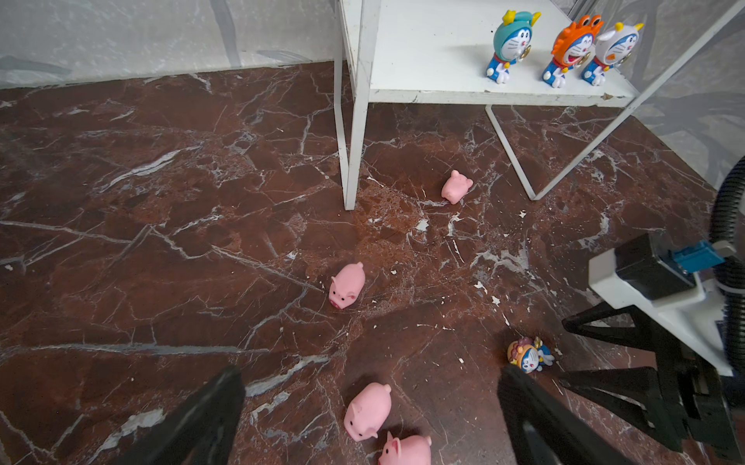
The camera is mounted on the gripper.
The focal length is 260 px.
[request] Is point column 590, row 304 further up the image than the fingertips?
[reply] Yes.
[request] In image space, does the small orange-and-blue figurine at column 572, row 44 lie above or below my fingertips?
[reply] In the photo, the small orange-and-blue figurine at column 572, row 44 is above the fingertips.
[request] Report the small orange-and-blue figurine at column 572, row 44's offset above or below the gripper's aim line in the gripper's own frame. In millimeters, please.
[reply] The TCP, moving up or down in gripper coordinates to center on the small orange-and-blue figurine at column 572, row 44, needs to go 121 millimeters up.
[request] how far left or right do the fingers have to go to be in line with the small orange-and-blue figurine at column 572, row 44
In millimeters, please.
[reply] 174 millimeters to the right, approximately.
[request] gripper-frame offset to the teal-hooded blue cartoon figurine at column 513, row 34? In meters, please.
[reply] It's 0.117 meters to the right, 0.126 meters up and 0.189 meters forward in the gripper's frame.
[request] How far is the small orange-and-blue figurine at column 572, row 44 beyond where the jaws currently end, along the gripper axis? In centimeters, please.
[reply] 20.0 centimeters from the fingertips.
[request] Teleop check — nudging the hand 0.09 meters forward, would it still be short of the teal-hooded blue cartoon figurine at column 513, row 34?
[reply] yes
